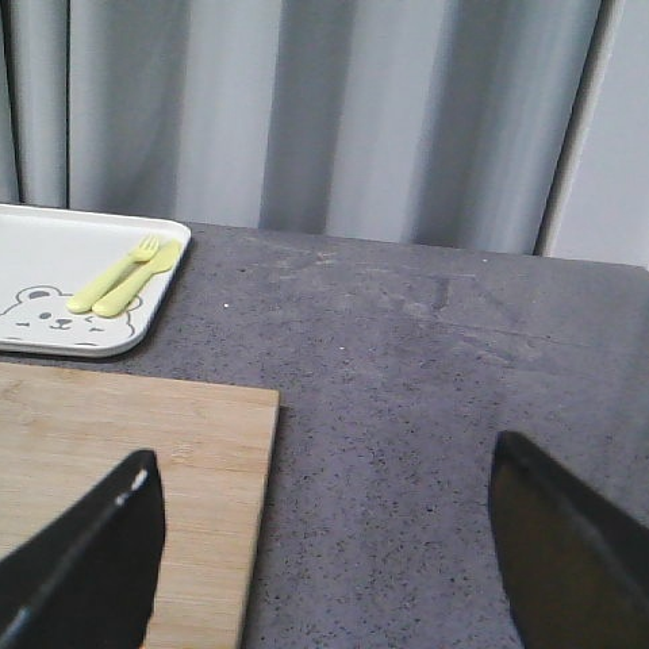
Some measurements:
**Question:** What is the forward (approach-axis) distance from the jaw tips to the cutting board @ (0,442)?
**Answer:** About 241 mm, forward only.

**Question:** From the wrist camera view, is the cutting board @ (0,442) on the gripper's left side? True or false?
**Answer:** True

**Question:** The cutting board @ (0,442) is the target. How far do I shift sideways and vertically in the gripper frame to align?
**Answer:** Shift 191 mm left and 140 mm down.

